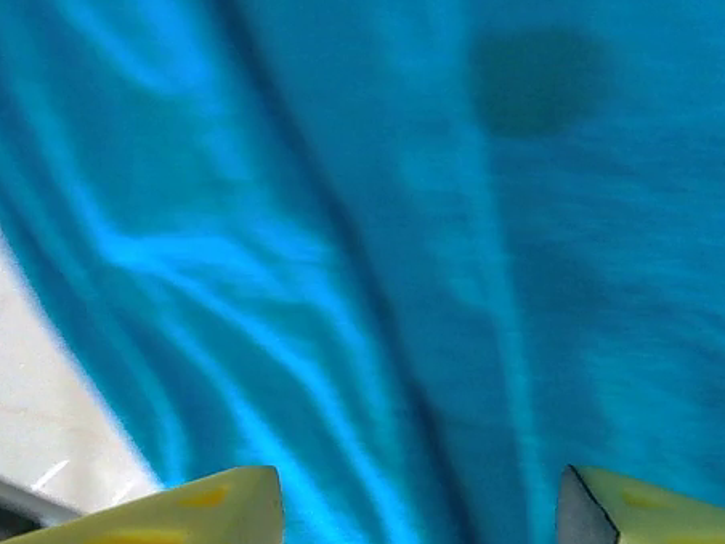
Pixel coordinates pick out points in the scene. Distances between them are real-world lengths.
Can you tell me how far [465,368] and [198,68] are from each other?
78 millimetres

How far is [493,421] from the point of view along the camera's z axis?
0.126 meters

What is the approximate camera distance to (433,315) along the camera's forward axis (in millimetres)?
123

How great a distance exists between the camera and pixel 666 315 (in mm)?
101

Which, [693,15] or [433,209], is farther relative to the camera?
[433,209]

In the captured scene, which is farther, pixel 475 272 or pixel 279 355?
pixel 279 355

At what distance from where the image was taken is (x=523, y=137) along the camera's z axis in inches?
3.93

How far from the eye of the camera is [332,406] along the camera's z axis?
0.149 m

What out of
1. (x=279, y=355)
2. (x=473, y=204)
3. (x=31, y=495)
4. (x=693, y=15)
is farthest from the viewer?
(x=31, y=495)

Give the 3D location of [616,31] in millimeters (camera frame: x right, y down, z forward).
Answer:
(36, -34, 85)

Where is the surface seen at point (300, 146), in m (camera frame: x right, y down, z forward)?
(-0.012, -0.024, 0.122)

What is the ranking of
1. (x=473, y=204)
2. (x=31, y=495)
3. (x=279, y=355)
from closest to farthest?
(x=473, y=204)
(x=279, y=355)
(x=31, y=495)

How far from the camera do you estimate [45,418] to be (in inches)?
9.51

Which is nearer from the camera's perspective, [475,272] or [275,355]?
[475,272]

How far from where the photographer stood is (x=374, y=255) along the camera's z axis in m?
0.125

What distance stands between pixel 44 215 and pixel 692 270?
0.477 feet

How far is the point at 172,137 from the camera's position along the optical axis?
13.4 cm

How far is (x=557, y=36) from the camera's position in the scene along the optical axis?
0.294 ft

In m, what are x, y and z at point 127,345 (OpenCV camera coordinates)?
(-0.061, 0.019, 0.170)

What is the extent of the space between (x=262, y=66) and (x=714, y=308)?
8.9cm

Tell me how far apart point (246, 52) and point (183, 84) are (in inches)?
0.68

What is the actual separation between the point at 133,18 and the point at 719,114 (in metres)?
0.105

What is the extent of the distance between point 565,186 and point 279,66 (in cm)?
5.5
